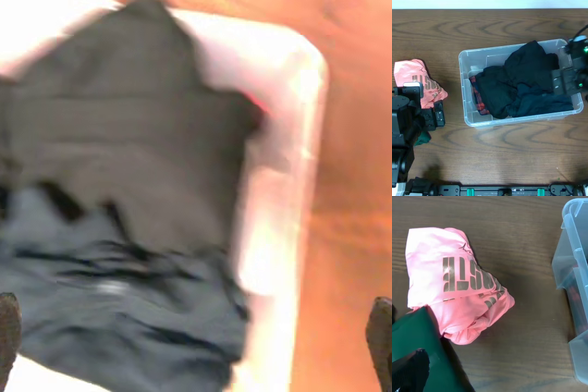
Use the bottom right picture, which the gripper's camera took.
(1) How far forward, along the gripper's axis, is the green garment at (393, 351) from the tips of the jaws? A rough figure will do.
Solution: 11 centimeters.
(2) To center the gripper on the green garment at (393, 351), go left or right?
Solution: Left.
